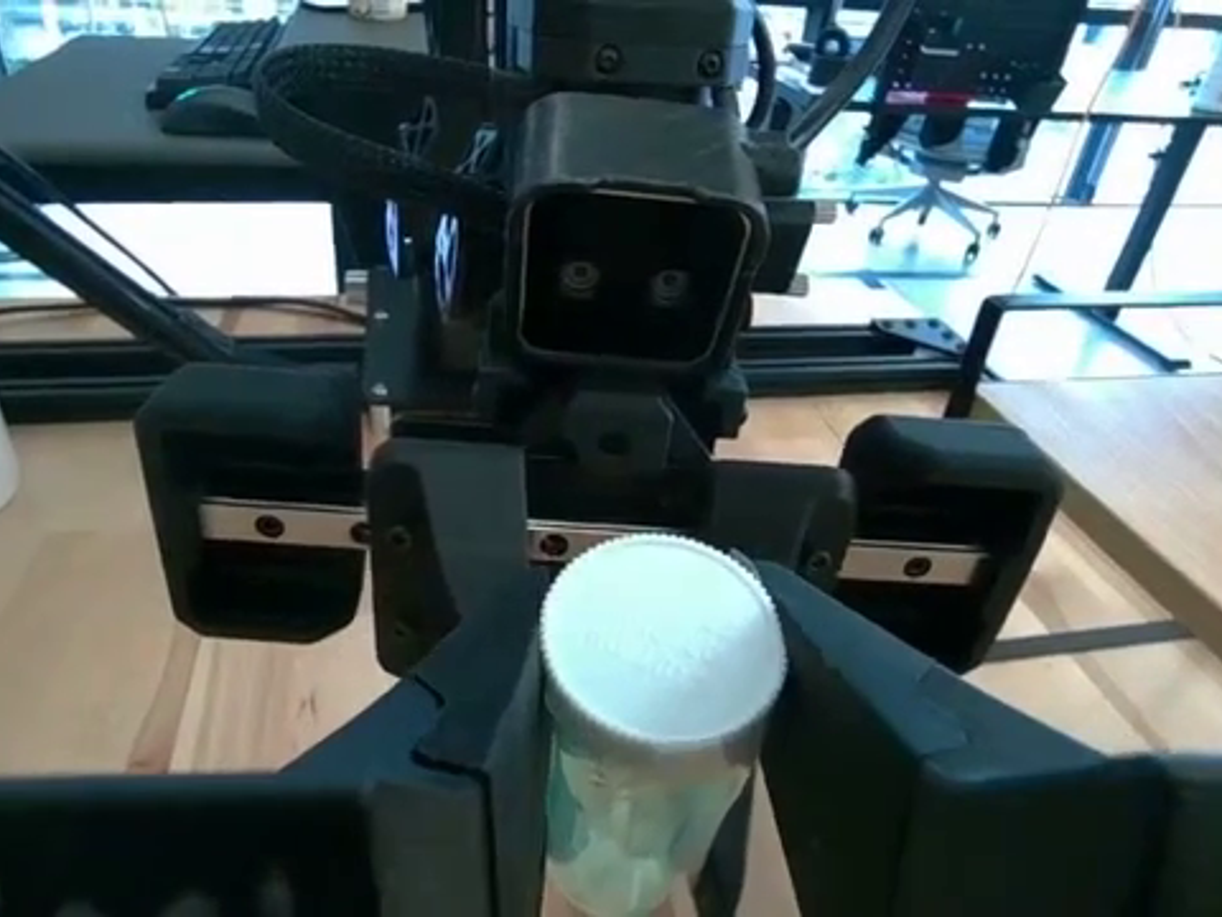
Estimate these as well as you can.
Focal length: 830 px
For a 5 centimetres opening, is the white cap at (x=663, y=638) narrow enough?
Yes

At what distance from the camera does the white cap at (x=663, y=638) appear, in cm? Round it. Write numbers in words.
Eight centimetres

